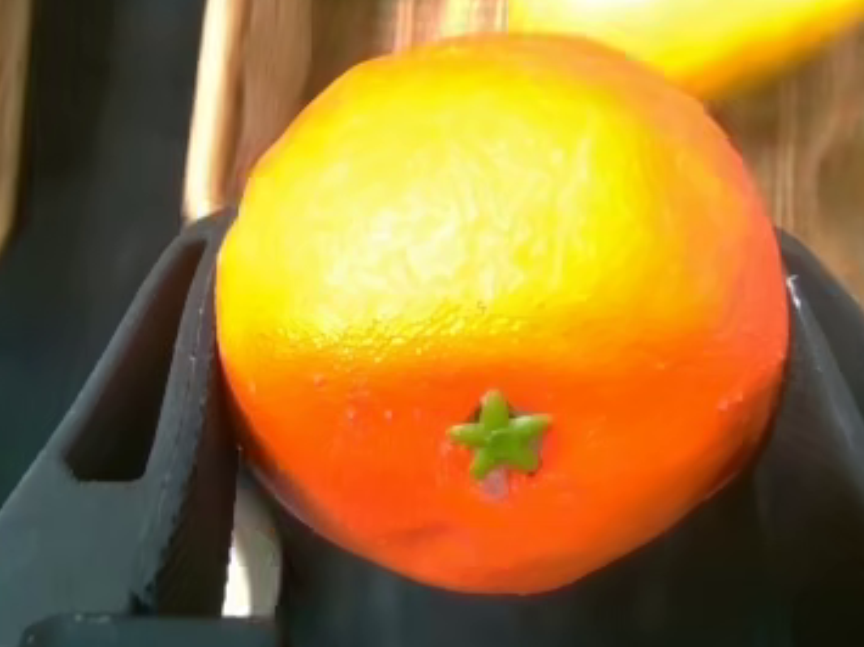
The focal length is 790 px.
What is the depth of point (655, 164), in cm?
9.0
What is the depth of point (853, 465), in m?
0.086
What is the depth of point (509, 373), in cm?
8.6
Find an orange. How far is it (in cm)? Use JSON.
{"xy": [505, 293], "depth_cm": 8.4}
